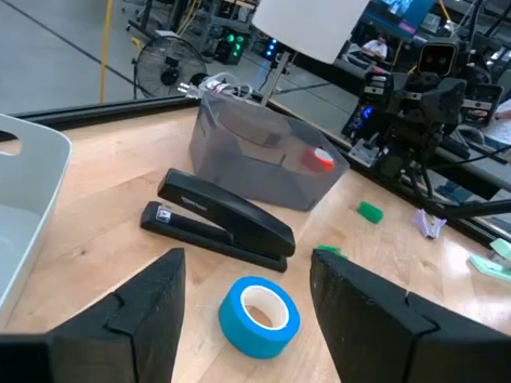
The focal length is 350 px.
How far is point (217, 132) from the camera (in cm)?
41.2
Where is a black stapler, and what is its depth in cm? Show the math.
Pixel: (254, 239)
Endpoints: (211, 250), (231, 194)
Size in pixels = sqrt((231 - 211)^2 + (250 - 194)^2) = 59 px
True size: about 5.9 cm
Distance = focal length * true size / size in pixels = 350 * 5.9 / 59 = 35.0 cm
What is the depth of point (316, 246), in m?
0.432
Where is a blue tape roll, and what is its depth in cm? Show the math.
Pixel: (259, 340)
Endpoints: (228, 292), (288, 342)
Size in pixels = sqrt((288 - 228)^2 + (342 - 292)^2) = 78 px
True size: about 5.8 cm
Distance = focal length * true size / size in pixels = 350 * 5.8 / 78 = 26.0 cm
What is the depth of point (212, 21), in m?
4.148
